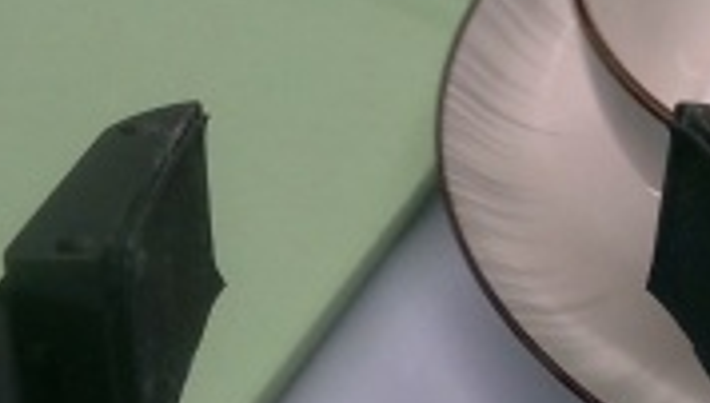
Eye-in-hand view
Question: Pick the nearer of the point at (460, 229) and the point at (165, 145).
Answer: the point at (165, 145)

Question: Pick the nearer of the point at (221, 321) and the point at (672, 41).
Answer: the point at (672, 41)

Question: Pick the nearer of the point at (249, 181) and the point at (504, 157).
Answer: the point at (504, 157)

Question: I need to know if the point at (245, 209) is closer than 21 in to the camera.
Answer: yep

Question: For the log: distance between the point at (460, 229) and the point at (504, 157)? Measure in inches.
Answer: 1.3 in

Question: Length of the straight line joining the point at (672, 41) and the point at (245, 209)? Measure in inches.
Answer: 4.6 in

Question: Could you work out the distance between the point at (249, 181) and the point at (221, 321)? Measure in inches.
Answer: 1.6 in

